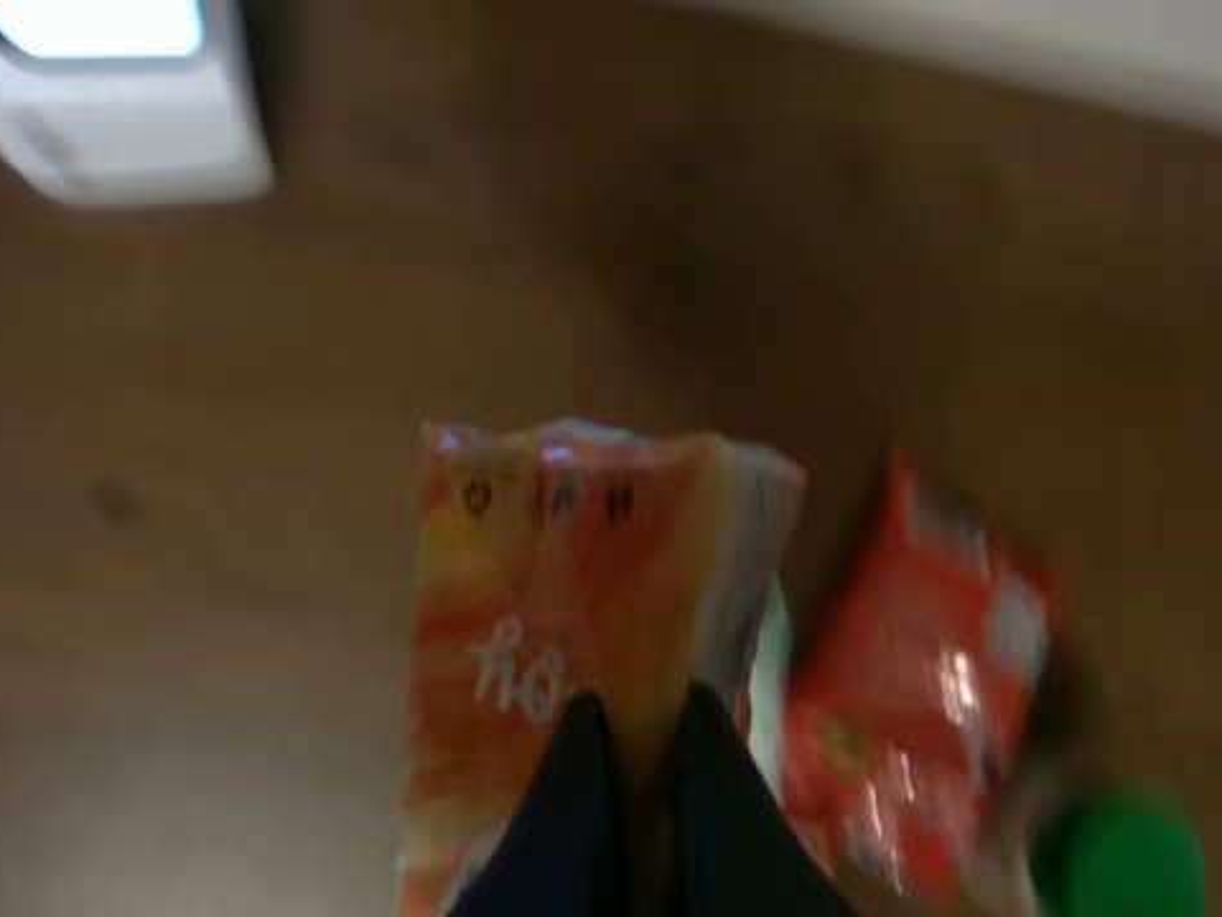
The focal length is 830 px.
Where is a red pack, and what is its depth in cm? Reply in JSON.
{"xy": [915, 678], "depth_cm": 36.6}
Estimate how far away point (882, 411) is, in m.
0.41
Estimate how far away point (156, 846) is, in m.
0.32
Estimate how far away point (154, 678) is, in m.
0.32
